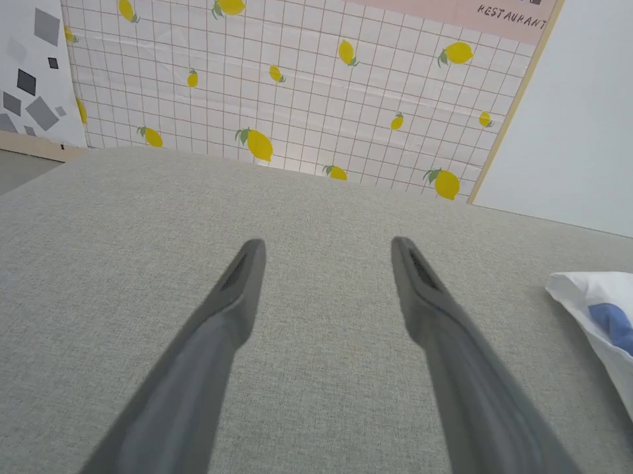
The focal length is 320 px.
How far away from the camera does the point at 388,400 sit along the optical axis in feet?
0.716

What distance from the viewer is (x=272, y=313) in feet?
0.856

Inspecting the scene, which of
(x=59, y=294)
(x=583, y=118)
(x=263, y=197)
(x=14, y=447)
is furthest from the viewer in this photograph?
(x=583, y=118)

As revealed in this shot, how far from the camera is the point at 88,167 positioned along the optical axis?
1.377 feet

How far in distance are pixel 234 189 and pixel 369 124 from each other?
63.2 cm

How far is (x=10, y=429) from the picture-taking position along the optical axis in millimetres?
171

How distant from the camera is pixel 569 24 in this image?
2.854 ft

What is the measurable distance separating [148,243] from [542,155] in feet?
4.104

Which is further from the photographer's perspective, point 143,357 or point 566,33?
point 566,33

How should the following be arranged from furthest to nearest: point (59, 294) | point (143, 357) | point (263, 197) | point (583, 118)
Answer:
point (583, 118) > point (263, 197) > point (59, 294) > point (143, 357)

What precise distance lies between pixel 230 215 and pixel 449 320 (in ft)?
1.022

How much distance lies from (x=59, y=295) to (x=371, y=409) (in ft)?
0.798

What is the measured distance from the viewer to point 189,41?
0.846 meters

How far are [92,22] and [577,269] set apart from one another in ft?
3.949

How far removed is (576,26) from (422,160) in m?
0.573

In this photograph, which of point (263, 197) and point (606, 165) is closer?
point (263, 197)

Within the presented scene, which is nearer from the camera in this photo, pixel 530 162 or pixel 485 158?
pixel 485 158

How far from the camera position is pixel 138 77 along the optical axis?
0.911 meters

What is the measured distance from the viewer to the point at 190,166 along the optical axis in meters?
0.458

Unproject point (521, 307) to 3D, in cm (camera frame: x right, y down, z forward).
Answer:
(19.5, 6.7, 30.7)

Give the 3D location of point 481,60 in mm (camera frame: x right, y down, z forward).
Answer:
(424, -454, 807)

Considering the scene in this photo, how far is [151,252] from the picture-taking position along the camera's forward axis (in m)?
0.297

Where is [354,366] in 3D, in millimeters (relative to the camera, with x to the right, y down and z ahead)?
(27, 93, 234)
